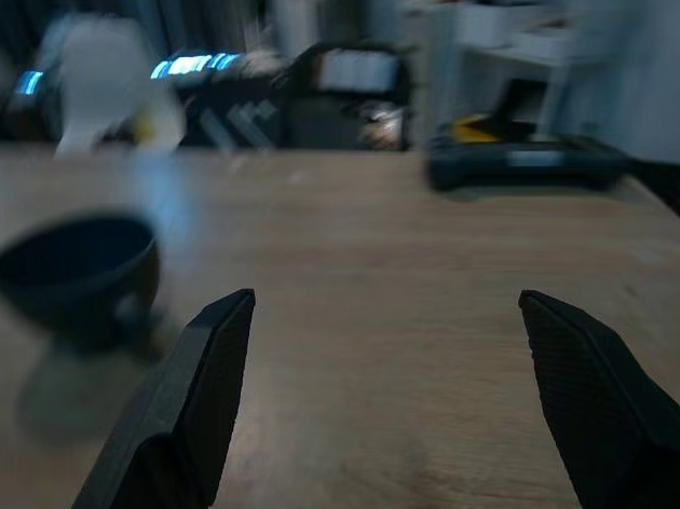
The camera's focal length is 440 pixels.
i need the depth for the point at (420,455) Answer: 208 millimeters
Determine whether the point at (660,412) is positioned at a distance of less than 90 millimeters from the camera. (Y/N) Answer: Y
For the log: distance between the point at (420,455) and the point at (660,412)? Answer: 160 millimeters
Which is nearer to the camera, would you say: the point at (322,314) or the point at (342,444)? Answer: the point at (342,444)
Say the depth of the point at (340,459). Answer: 209 millimeters
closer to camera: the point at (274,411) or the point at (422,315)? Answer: the point at (274,411)
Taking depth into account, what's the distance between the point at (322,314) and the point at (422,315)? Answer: 73 millimeters
